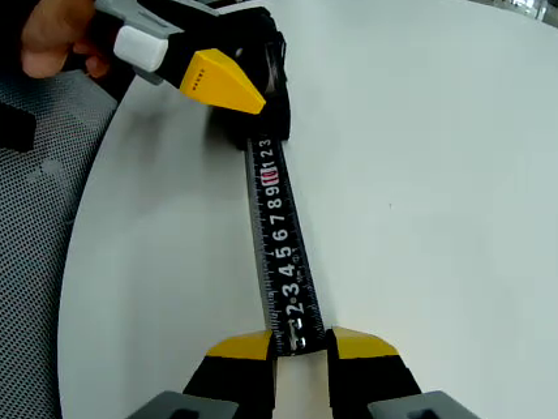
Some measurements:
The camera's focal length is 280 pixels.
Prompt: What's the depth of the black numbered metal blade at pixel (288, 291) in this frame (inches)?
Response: Around 4.9 in.

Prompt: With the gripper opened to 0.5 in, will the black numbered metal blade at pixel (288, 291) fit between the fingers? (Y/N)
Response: N

